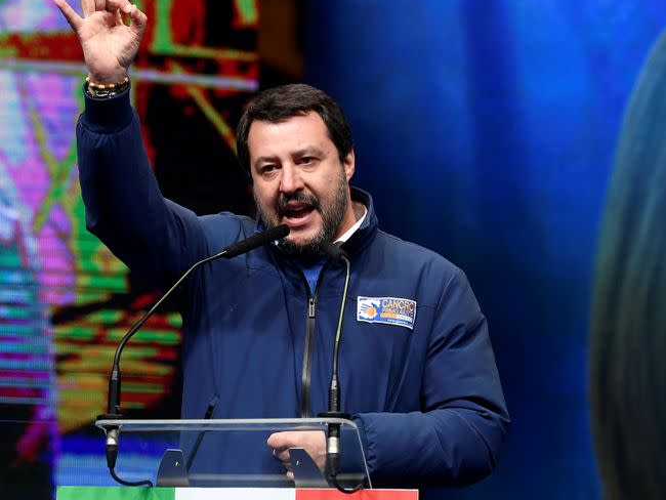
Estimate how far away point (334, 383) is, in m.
7.155
